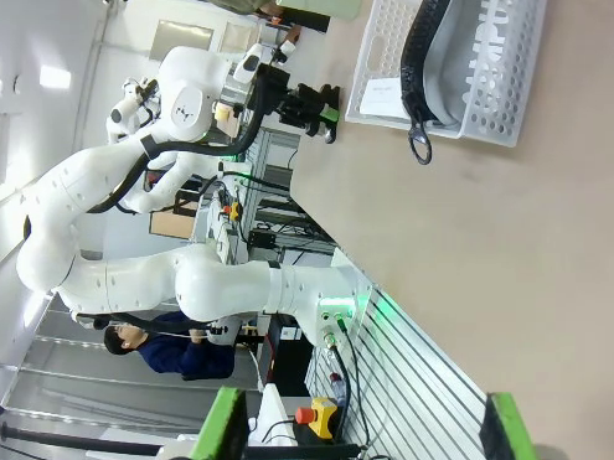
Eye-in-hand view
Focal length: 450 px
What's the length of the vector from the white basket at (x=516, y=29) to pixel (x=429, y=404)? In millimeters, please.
565 millimeters

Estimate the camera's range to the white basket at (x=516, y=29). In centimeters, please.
35.9 centimeters

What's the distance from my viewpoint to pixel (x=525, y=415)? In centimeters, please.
32.8 centimeters

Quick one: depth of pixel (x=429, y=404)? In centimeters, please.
66.7 centimeters

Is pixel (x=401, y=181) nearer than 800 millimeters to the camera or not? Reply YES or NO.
YES

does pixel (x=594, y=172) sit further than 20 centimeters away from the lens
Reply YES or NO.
YES

